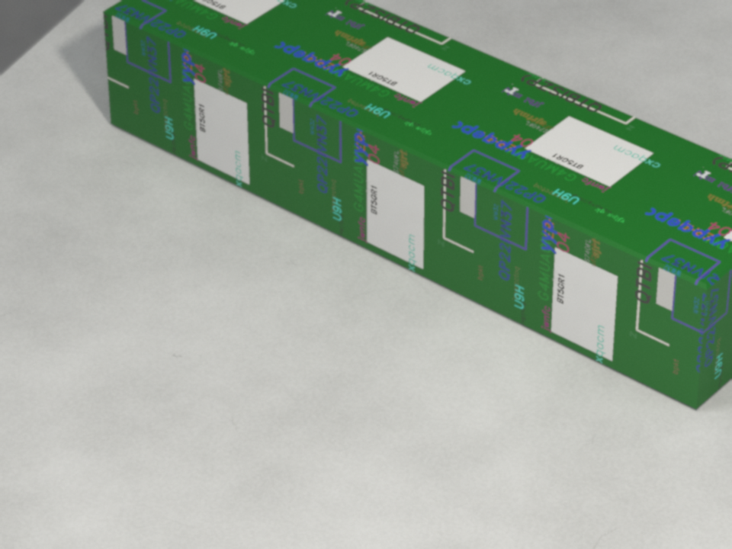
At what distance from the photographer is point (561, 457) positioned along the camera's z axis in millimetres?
632

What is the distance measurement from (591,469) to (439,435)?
0.117 feet

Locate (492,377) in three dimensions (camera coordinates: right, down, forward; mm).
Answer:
(29, 24, 655)

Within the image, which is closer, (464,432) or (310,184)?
(464,432)

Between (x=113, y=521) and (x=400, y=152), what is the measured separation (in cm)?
11.7

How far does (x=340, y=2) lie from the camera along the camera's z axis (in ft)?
2.359

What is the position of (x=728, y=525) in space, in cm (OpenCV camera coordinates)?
(7.9, 5.5, 61.4)

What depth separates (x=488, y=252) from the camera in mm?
665

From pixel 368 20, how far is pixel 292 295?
0.258 feet

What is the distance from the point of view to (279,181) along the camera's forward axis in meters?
0.704

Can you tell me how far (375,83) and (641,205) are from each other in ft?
0.262

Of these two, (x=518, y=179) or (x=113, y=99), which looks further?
(x=113, y=99)

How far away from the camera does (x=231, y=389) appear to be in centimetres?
65.2

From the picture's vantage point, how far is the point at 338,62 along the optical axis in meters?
0.696

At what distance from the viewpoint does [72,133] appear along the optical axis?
736 mm

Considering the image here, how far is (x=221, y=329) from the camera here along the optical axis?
2.196ft

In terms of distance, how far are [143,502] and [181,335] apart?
0.059 metres

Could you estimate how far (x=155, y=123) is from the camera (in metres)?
0.725

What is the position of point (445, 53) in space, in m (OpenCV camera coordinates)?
(0.020, -0.055, 0.699)

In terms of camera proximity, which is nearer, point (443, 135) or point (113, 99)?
point (443, 135)
